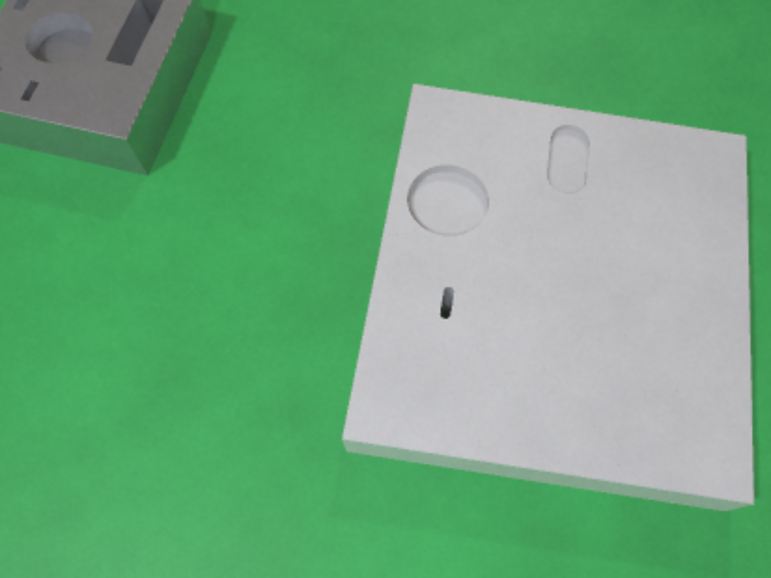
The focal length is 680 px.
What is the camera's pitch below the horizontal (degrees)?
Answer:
66°
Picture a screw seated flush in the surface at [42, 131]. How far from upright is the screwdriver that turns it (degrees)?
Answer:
90°
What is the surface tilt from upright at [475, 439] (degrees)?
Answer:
90°
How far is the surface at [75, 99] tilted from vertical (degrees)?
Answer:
90°
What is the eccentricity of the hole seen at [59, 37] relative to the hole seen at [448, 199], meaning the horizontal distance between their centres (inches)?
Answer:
9 in
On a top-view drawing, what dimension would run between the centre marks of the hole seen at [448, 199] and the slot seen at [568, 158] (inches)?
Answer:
3 in
